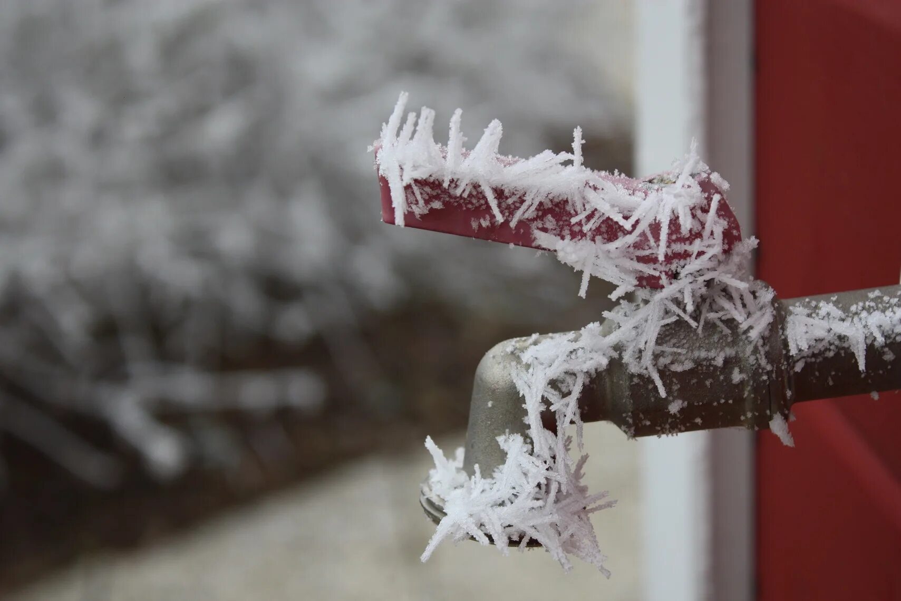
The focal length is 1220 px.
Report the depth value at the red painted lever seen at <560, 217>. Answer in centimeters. 30.7 cm
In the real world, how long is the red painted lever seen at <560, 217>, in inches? 3.5 in
